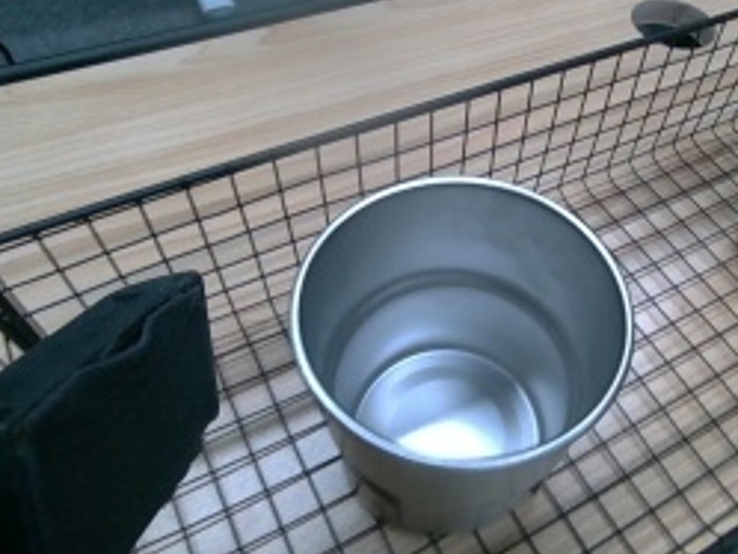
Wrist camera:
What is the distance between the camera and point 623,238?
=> 259mm or so.
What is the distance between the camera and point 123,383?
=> 70mm or so.
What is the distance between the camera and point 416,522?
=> 184mm or so.
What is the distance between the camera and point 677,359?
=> 227mm or so.
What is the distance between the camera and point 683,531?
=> 195mm or so.
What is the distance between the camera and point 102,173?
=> 290mm or so.
